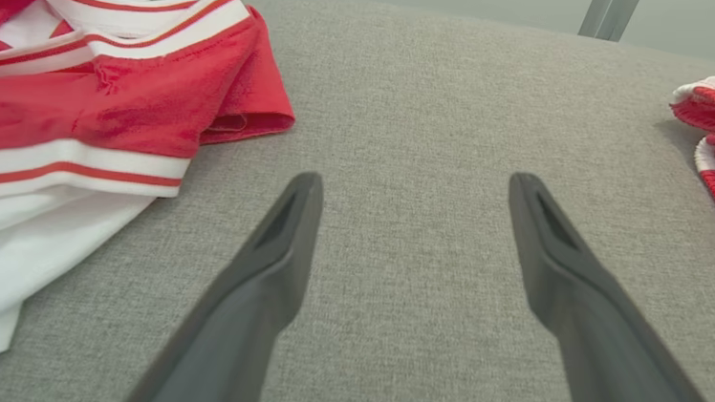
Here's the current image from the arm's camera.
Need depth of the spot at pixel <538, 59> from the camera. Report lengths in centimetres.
34.8 cm

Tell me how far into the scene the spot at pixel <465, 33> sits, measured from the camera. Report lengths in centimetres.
37.4 cm

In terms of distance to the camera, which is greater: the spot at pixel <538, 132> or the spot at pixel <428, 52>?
the spot at pixel <428, 52>

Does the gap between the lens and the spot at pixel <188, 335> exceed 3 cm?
yes

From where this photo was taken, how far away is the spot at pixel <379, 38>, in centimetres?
34.3 cm

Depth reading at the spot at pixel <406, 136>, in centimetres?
25.7 cm

